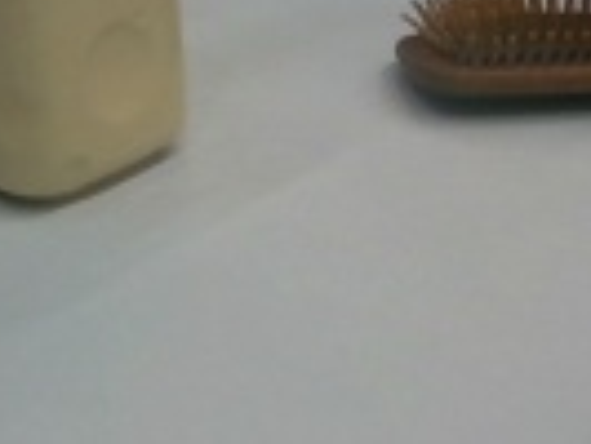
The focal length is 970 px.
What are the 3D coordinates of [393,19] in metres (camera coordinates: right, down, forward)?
(0.052, -0.106, 0.515)

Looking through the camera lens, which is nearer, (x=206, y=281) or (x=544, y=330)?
(x=544, y=330)

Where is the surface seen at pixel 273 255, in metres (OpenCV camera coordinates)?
(-0.007, 0.011, 0.307)

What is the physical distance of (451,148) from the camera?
37.6cm

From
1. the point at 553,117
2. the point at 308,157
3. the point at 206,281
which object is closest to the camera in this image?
the point at 206,281

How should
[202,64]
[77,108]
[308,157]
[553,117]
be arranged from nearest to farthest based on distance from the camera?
[77,108]
[308,157]
[553,117]
[202,64]

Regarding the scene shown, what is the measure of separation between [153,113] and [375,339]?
0.13 meters

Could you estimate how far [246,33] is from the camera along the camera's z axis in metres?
0.50

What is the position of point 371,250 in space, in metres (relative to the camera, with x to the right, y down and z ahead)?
(0.024, 0.010, 0.309)

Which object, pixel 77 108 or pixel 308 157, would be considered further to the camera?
pixel 308 157

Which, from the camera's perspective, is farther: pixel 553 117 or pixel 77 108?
pixel 553 117

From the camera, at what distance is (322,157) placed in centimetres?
36.9

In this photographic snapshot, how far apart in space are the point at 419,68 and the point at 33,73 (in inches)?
6.51

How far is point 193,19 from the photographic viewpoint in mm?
518

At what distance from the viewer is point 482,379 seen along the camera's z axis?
25.1 centimetres

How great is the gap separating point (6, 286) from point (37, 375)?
1.86 inches

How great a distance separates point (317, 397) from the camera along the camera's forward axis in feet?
0.80

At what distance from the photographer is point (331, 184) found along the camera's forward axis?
34.9 centimetres

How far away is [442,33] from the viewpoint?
421 mm

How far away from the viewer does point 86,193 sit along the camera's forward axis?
1.136 ft

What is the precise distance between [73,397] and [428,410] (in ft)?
0.30

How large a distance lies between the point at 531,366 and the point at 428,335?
3.0 cm

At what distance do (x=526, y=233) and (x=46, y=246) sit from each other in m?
0.16
